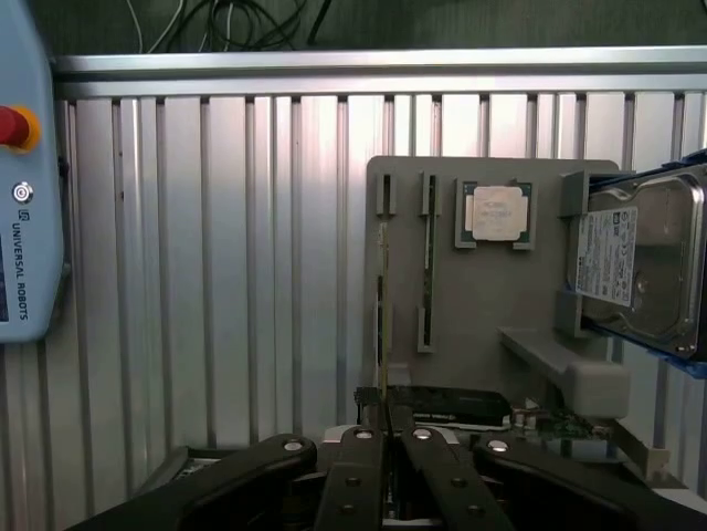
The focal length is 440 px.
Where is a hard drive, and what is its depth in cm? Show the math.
Position in the image: (636, 257)
Edges: (637, 176), (637, 342)
Span in the image = 342 − 176 = 166 px
True span ≈ 10.3 cm
Distance from the camera = focal length × true span / span in the image = 440 × 10.3 / 166 = 27.3 cm
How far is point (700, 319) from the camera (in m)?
0.22
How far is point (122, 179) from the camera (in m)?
0.39
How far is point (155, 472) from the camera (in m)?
0.34
